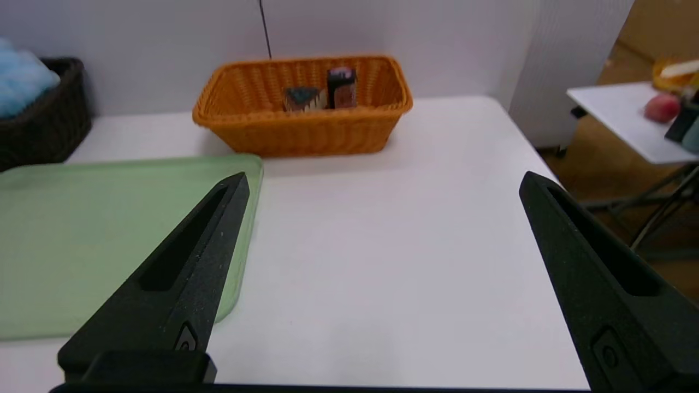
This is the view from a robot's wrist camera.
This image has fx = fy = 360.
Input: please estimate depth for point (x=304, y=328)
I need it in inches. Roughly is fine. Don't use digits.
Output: thirteen inches
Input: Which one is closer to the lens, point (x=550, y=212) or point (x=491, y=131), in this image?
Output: point (x=550, y=212)
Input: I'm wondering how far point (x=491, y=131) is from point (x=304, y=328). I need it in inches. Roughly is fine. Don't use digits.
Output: seventeen inches
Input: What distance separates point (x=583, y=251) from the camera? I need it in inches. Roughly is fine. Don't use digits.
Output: three inches
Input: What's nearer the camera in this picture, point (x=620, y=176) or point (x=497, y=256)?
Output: point (x=497, y=256)
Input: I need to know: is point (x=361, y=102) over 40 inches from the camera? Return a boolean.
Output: false
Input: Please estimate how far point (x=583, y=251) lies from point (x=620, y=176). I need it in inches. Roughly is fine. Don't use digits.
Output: eighty-four inches
